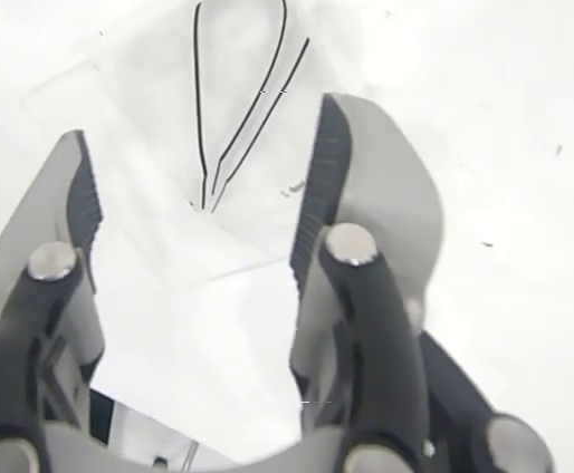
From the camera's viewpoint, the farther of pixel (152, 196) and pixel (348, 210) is pixel (152, 196).
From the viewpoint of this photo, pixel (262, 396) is 0.292m away.
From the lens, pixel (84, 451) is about 0.065m away.
